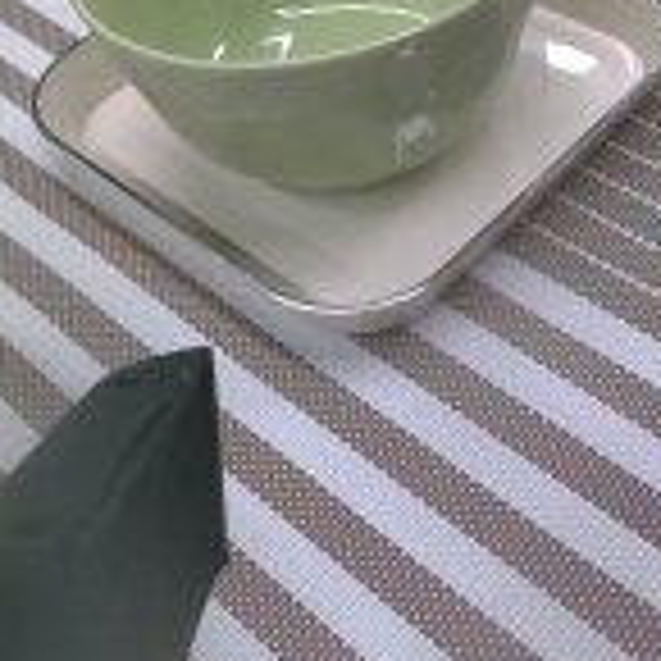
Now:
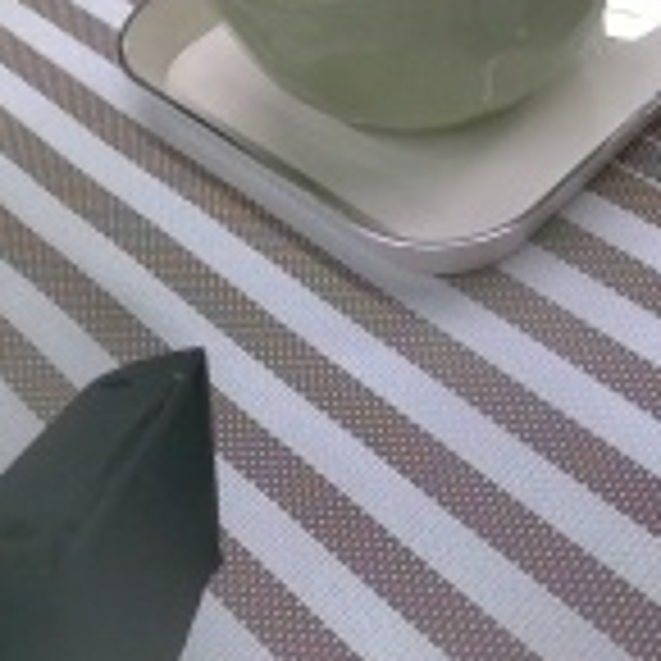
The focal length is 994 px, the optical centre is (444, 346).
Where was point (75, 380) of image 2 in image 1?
out of view
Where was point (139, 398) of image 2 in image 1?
on the gripper
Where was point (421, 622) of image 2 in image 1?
out of view
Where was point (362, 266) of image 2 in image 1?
[274, 326]
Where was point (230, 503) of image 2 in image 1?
hidden
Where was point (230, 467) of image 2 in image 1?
hidden
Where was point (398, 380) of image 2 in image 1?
[308, 443]
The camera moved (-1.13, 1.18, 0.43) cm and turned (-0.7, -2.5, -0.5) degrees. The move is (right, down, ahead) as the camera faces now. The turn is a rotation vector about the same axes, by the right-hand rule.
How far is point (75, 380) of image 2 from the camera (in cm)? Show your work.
In image 1: out of view, so can't triangulate
Depth by eye ≈ 24.2 cm
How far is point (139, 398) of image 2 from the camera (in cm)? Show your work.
In image 1: it moves with the camera, so can't triangulate
Depth by eye ≈ 8.9 cm
